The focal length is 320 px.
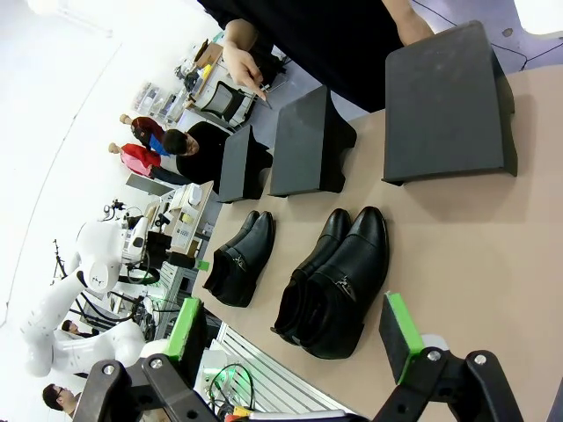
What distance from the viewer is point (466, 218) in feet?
1.36

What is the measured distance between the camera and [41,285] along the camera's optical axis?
3757 millimetres

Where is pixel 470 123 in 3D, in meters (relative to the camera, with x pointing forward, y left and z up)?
(0.377, -0.260, 0.130)

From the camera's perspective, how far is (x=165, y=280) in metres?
2.10

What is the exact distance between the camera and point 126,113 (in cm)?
456.0

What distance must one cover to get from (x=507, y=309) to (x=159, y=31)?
5637mm

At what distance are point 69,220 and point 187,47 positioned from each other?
3435 mm

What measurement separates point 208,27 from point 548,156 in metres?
5.71

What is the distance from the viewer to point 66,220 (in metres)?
4.08

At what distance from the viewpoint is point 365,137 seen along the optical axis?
69.2 centimetres

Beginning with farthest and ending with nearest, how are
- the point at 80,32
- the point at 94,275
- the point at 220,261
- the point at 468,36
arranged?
the point at 80,32, the point at 220,261, the point at 94,275, the point at 468,36

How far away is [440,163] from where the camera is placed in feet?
1.37

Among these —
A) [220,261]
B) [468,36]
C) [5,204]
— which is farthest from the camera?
[5,204]

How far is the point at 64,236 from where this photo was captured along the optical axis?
4.06 m

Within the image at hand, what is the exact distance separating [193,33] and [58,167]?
122.85 inches

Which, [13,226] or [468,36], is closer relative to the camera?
[468,36]

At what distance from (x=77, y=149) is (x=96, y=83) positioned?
108.1 cm

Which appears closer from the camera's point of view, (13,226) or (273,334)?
(273,334)

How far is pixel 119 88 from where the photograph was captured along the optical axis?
14.356ft

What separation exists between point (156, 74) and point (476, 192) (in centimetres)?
546.5

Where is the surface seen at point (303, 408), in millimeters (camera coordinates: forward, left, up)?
(689, -53, -471)

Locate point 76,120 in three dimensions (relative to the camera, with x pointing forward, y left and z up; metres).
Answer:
(4.008, 3.146, 1.483)

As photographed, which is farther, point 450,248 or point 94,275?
point 94,275
